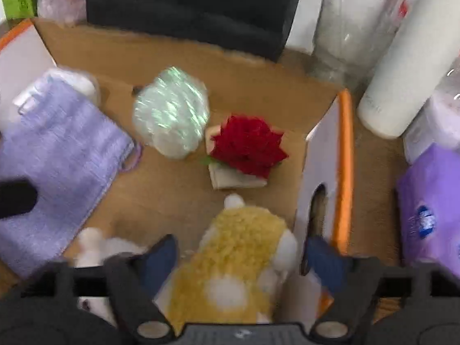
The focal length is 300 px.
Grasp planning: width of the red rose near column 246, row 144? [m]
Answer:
0.053 m.
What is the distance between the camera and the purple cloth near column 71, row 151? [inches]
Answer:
8.3 in.
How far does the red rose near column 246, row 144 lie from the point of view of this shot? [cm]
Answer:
22.9 cm.
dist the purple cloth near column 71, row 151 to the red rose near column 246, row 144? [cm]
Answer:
13.8 cm.
